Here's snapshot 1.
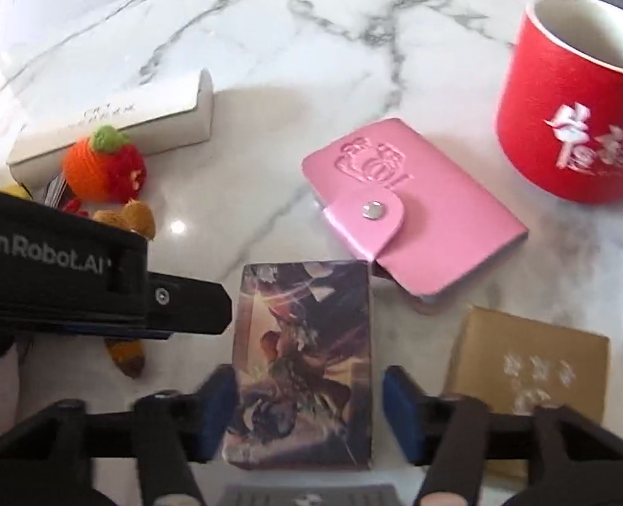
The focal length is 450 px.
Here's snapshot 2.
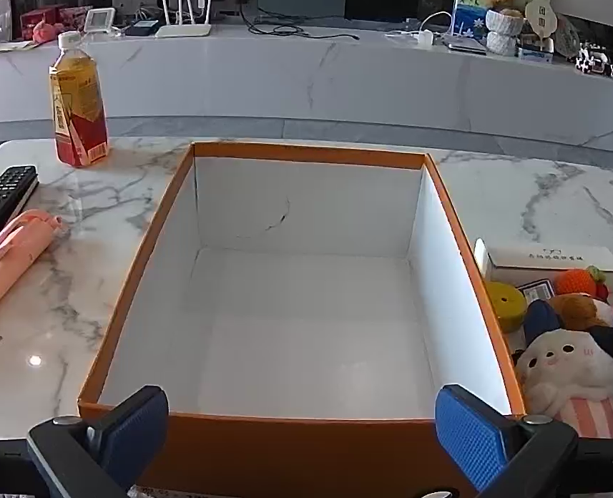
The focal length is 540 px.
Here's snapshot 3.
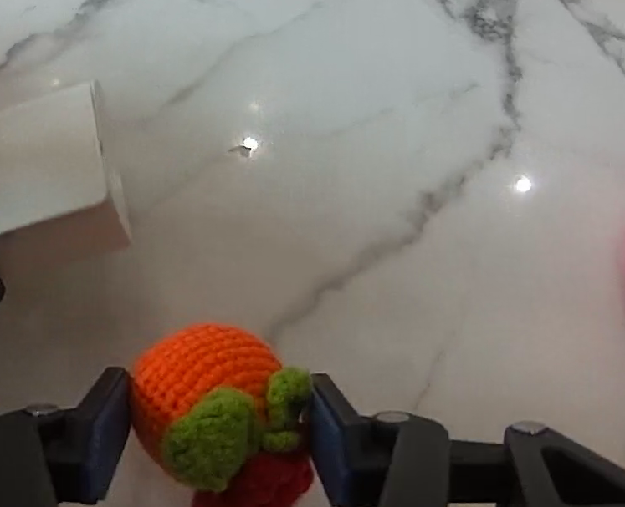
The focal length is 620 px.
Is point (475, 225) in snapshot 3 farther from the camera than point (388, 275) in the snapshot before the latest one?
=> No
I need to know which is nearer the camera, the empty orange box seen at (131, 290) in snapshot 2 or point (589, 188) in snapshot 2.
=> The empty orange box seen at (131, 290) in snapshot 2
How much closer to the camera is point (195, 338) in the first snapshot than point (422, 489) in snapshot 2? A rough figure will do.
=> 5 centimetres
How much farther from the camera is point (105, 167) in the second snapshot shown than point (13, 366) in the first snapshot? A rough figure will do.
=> 50 centimetres
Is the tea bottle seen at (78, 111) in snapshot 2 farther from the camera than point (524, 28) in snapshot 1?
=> Yes
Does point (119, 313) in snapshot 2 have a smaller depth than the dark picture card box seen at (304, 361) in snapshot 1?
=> No
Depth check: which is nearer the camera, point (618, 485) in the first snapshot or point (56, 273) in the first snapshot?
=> Point (618, 485) in the first snapshot
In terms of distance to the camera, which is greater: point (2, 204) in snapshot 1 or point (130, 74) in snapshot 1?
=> Point (130, 74) in snapshot 1
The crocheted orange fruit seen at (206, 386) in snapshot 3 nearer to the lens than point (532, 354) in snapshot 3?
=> Yes
